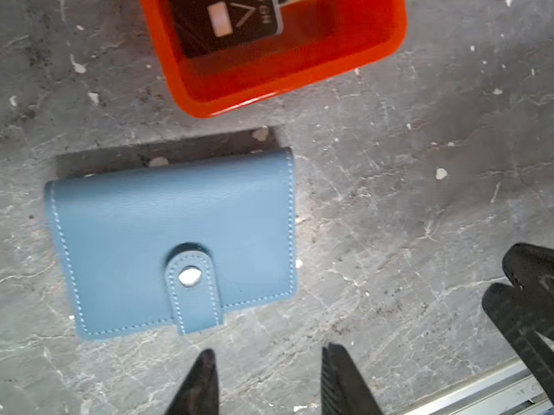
What offset, measured in the gripper's frame, separates the fingertips from the small orange tray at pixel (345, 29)? A rough figure will do. Reply in plain English. Answer: 1 inch to the right, 2 inches up and 5 inches forward, relative to the hand.
Robot, how far forward along the approach axis is the blue card holder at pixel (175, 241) from your fingertips? A rough figure will do. Tell me briefly. Answer: Around 3 inches to go.
